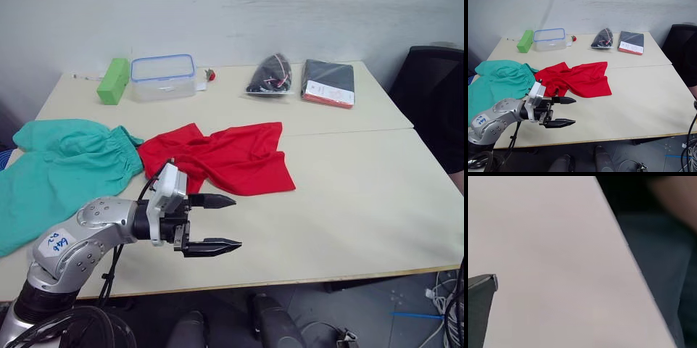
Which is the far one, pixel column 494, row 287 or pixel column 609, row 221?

pixel column 609, row 221

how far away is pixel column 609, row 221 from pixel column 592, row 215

~1.2 cm

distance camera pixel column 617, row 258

~19.7 cm

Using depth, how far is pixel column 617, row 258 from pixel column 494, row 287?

~10.5 cm

